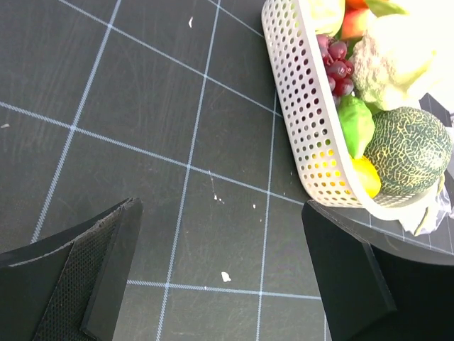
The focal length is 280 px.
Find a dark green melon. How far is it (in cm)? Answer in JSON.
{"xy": [408, 149], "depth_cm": 32.5}
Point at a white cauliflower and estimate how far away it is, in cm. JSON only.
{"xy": [399, 57], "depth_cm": 29.6}
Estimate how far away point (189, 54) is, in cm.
30.1
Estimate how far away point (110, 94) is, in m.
0.242
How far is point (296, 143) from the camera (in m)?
0.338
